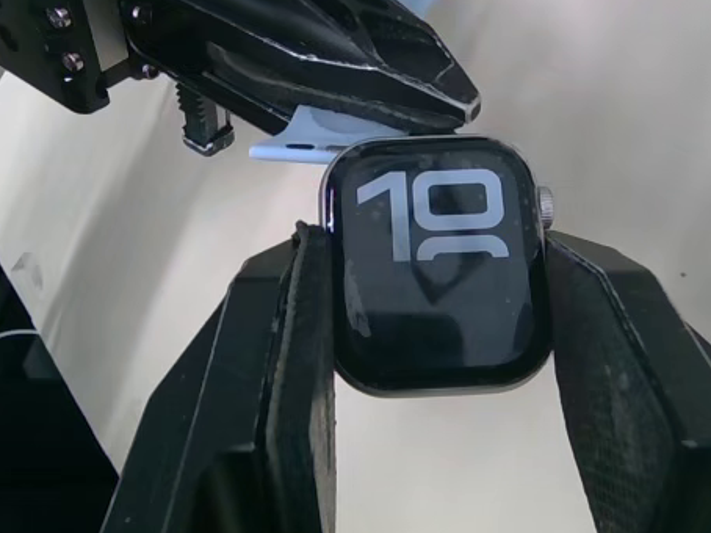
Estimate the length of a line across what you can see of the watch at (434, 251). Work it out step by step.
Actual size ≈ 3.9 cm
Edge pixels: (425, 137), (447, 391)
Size in the image = √((447 − 425)² + (391 − 137)²) = 255 px
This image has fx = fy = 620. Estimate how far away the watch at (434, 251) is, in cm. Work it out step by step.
Distance from the camera = focal length × actual size / size in the image = 620 × 3.9 / 255 = 9.5 cm
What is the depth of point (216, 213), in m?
0.25
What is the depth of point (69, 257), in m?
0.32
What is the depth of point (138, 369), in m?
0.27
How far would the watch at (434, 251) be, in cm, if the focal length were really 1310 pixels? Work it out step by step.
Distance from the camera = focal length × actual size / size in the image = 1310 × 3.9 / 255 = 20.0 cm
